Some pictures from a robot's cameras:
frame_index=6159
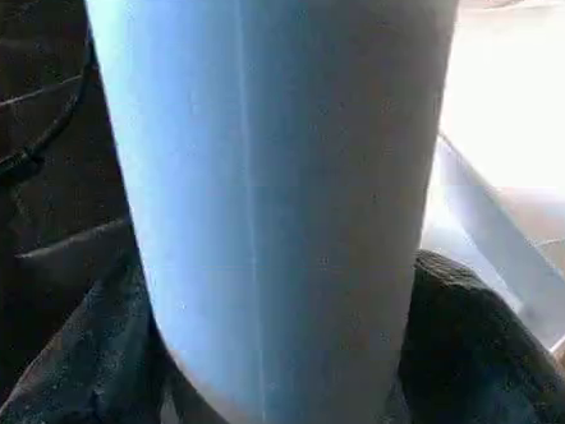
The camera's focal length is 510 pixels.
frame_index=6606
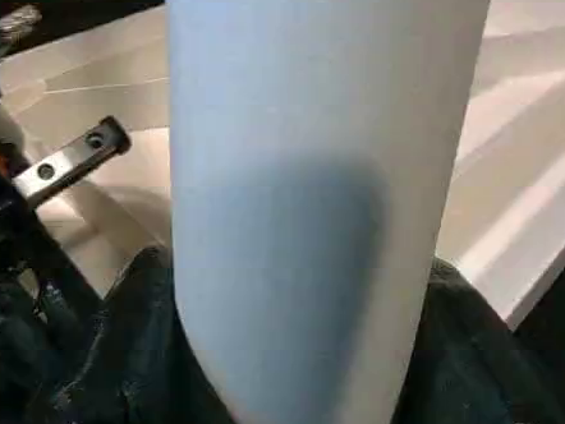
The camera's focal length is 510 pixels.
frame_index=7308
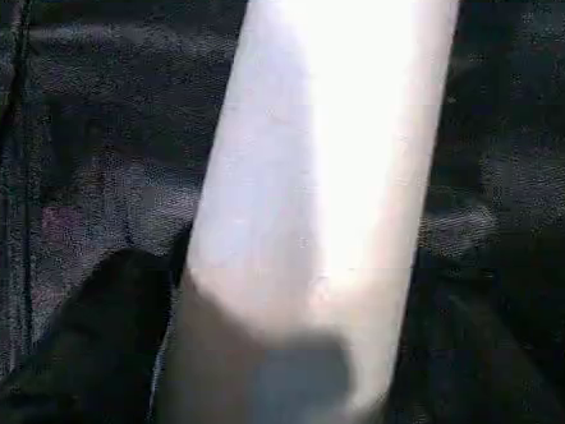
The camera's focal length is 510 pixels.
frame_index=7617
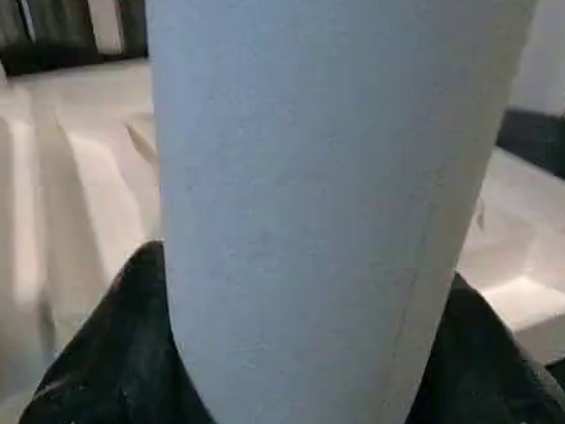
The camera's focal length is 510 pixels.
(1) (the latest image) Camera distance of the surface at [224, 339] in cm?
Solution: 6.3
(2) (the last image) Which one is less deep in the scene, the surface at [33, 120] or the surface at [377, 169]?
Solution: surface at [377, 169]
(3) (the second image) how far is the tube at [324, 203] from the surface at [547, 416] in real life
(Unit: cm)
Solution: 3.8
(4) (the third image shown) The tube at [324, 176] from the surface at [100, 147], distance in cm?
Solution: 7.3
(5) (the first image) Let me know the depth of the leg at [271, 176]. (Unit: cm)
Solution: 5.5
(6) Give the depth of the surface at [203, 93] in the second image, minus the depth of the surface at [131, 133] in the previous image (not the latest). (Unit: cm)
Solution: -6.5
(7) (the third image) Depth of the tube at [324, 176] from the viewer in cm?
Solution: 7.9
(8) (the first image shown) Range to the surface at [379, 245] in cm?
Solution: 6.2
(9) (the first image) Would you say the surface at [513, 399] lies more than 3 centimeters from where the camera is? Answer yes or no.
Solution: Yes.
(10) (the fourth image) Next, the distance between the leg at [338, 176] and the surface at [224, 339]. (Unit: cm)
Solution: 2.6
